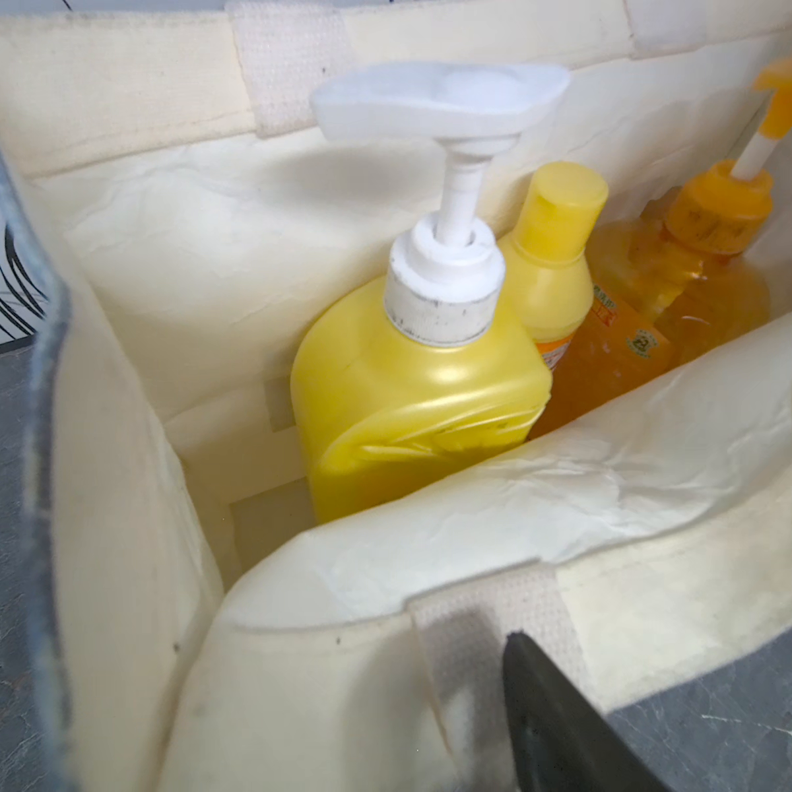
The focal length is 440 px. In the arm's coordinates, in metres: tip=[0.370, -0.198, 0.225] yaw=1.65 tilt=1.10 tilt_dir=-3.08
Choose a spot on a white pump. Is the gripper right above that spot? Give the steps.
White pump: pixel (448, 280)
Spot straight below the gripper: (364, 651)
Offset right in the image: about 0.023 m
Offset up in the image: about 0.081 m
Image right, in the arm's axes = (cos(yaw), sin(yaw)) = (cos(1.65), sin(1.65)) = (-0.079, 0.997)
Image up, in the arm's axes = (-sin(yaw), cos(yaw)) = (-0.997, -0.079)
Move = offset right * image right + offset up * image up = 0.023 * (-0.079, 0.997) + 0.081 * (-0.997, -0.079) = (-0.083, 0.017) m
New position = tip + move = (0.370, -0.198) + (-0.083, 0.017) = (0.287, -0.181) m
Length of the move = sqrt((-0.083)^2 + 0.017^2) = 0.085 m
Lined up (within 0.02 m)? 0.085 >= 0.02, so no
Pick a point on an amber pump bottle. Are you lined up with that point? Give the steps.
Amber pump bottle: pixel (696, 301)
Spot straight below the gripper: (364, 651)
Offset right in the image: about 0.165 m
Offset up in the image: about 0.150 m
Image right, in the arm's axes = (cos(yaw), sin(yaw)) = (cos(1.65), sin(1.65)) = (-0.079, 0.997)
Image up, in the arm's axes = (-sin(yaw), cos(yaw)) = (-0.997, -0.079)
Move = offset right * image right + offset up * image up = 0.165 * (-0.079, 0.997) + 0.150 * (-0.997, -0.079) = (-0.163, 0.153) m
New position = tip + move = (0.370, -0.198) + (-0.163, 0.153) = (0.207, -0.045) m
Length of the move = sqrt((-0.163)^2 + 0.153^2) = 0.224 m
Lined up (within 0.02 m)? 0.224 >= 0.02, so no
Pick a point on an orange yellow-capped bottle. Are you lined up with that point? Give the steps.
Orange yellow-capped bottle: pixel (554, 275)
Spot straight below the gripper: (364, 651)
Offset right in the image: about 0.076 m
Offset up in the image: about 0.127 m
Image right, in the arm's axes = (cos(yaw), sin(yaw)) = (cos(1.65), sin(1.65)) = (-0.079, 0.997)
Image up, in the arm's axes = (-sin(yaw), cos(yaw)) = (-0.997, -0.079)
Move = offset right * image right + offset up * image up = 0.076 * (-0.079, 0.997) + 0.127 * (-0.997, -0.079) = (-0.133, 0.066) m
New position = tip + move = (0.370, -0.198) + (-0.133, 0.066) = (0.237, -0.132) m
Length of the move = sqrt((-0.133)^2 + 0.066^2) = 0.148 m
Lined up (within 0.02 m)? 0.148 >= 0.02, so no
